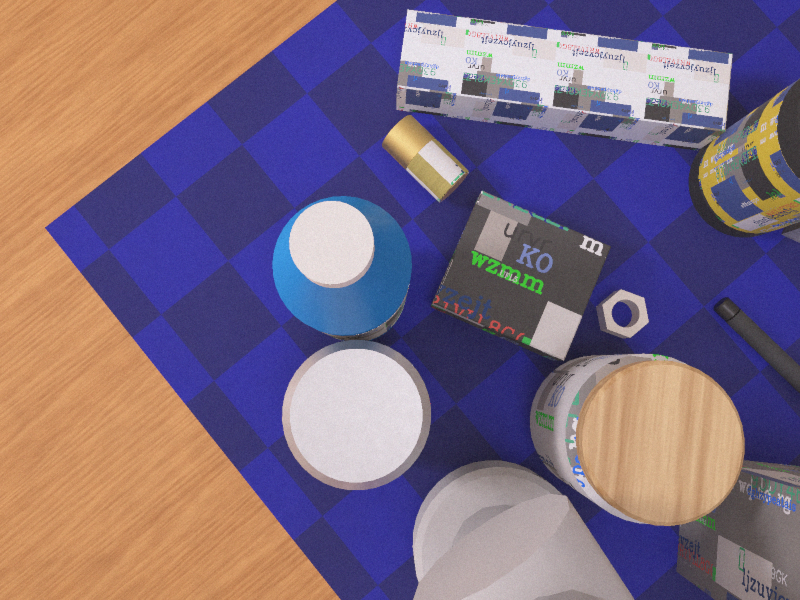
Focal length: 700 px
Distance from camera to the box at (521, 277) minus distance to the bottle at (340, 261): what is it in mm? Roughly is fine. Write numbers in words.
one hundred fifty-eight millimetres
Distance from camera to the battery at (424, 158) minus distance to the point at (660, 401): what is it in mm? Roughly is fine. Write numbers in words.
ninety-seven millimetres
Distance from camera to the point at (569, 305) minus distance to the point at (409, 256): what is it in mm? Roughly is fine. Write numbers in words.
one hundred one millimetres
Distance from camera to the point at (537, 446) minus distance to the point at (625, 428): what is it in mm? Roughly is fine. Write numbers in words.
ninety-three millimetres
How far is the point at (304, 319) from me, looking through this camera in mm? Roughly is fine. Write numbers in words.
three hundred millimetres
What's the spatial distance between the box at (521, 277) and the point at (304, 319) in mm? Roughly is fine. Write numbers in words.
one hundred fifty-six millimetres
